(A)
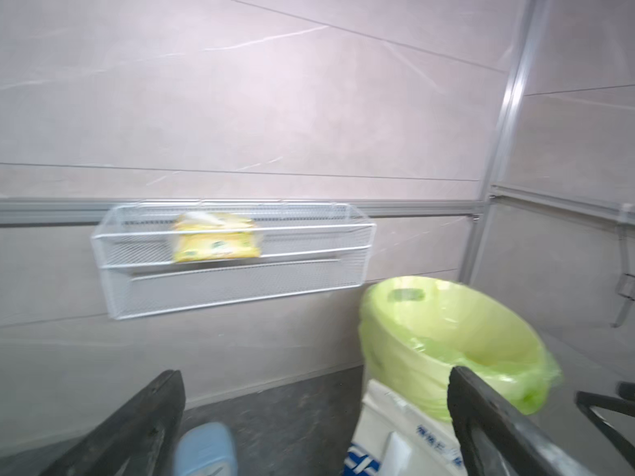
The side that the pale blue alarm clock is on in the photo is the left.
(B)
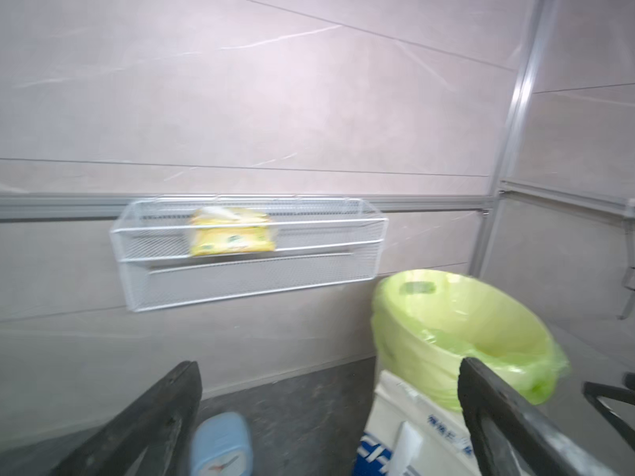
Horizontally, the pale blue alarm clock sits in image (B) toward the left.
